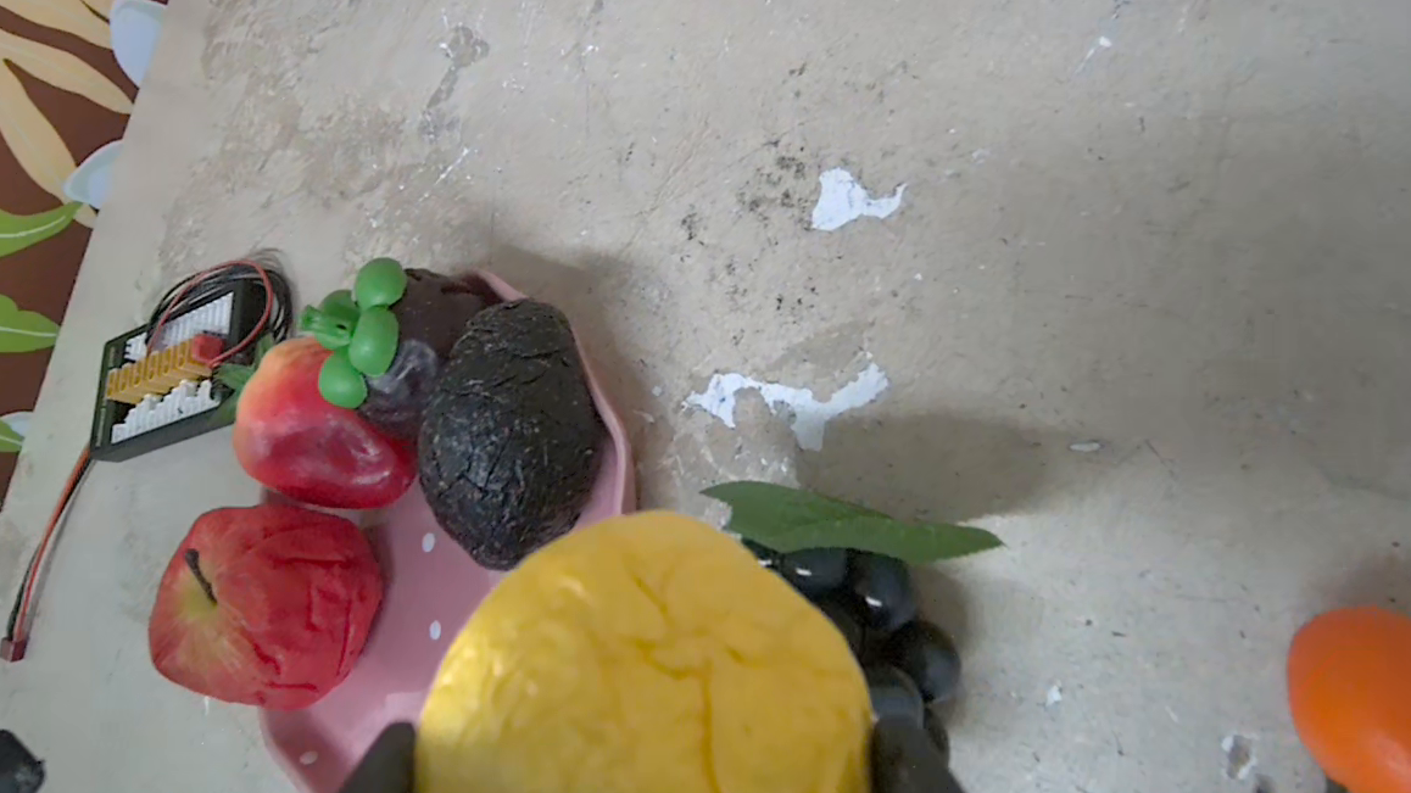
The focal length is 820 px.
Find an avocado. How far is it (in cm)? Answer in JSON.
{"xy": [509, 434], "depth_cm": 24.8}
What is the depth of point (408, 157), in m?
0.41
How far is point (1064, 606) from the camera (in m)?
0.21
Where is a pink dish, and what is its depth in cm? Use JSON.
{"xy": [436, 580], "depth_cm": 31.6}
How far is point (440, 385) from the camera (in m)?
0.26
